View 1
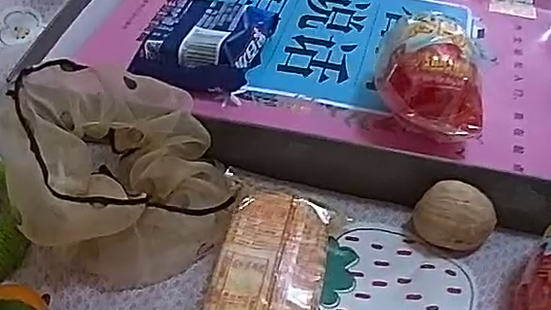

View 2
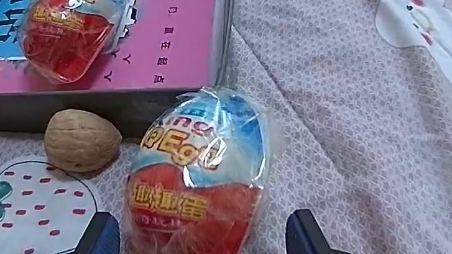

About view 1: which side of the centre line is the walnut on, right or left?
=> right
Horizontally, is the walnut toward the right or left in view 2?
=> left
